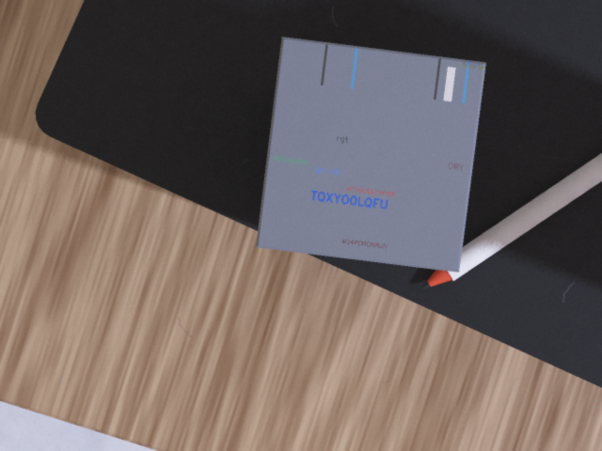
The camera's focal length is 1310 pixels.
1. Along the viewing direction, how far away is the spot at pixel x=316, y=151? Reply in plain English.
44 centimetres, roughly.
2. Along the viewing direction, how far away is the box at x=371, y=154? Reply in plain English.
44 centimetres, roughly.
3. Along the viewing direction, how far away is the spot at pixel x=549, y=204? Reply in plain English.
63 centimetres, roughly.
4. Along the viewing direction, how far away is the spot at pixel x=578, y=408? Reply in plain English.
65 centimetres, roughly.
